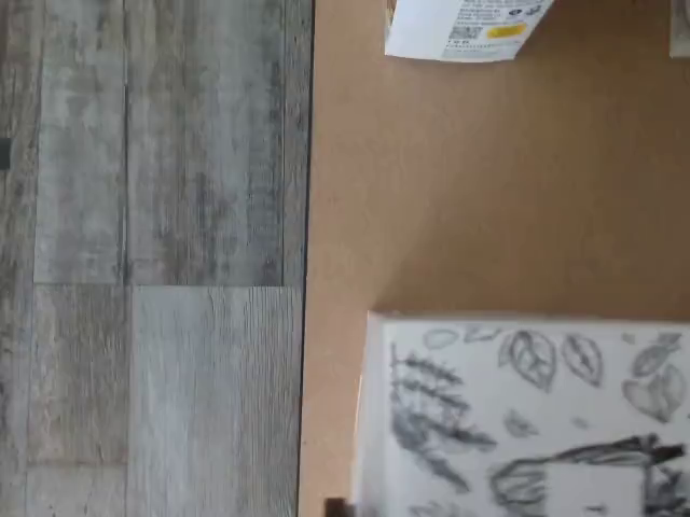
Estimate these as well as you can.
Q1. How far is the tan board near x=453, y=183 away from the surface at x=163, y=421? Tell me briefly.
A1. 20.1 cm

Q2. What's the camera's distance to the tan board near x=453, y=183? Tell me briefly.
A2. It's 28.7 cm away.

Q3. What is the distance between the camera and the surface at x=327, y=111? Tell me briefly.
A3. That's 28.9 cm.

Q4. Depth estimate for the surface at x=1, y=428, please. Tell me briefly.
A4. I'd estimate 35.0 cm.

